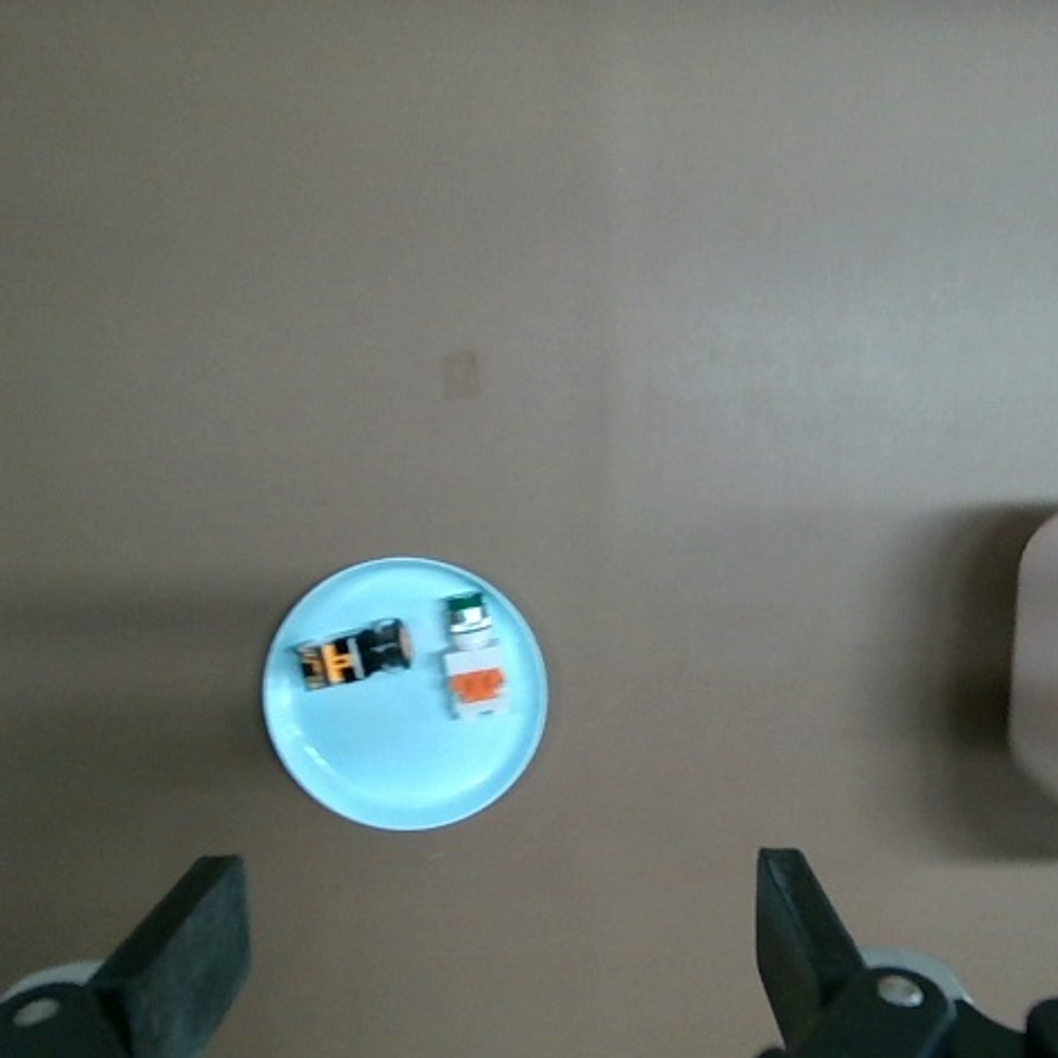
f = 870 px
[INFO] distance from camera to the blue plate at pixel x=378, y=746: 58.5 cm.
[INFO] the blue plate at pixel x=378, y=746 width: 18.6 cm.
